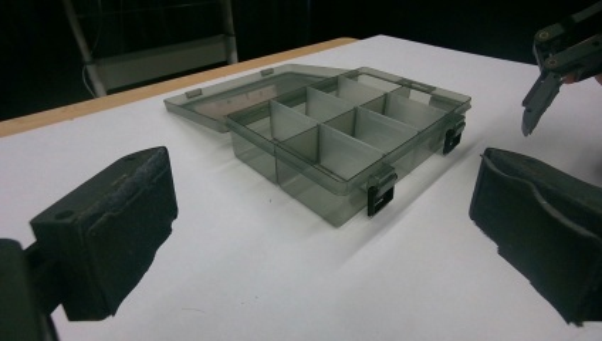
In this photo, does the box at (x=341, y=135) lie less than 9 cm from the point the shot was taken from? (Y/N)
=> N
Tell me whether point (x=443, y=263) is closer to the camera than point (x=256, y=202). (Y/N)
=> Y
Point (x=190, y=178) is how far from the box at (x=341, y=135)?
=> 13.0 cm
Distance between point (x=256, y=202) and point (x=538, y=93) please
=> 21.7 cm
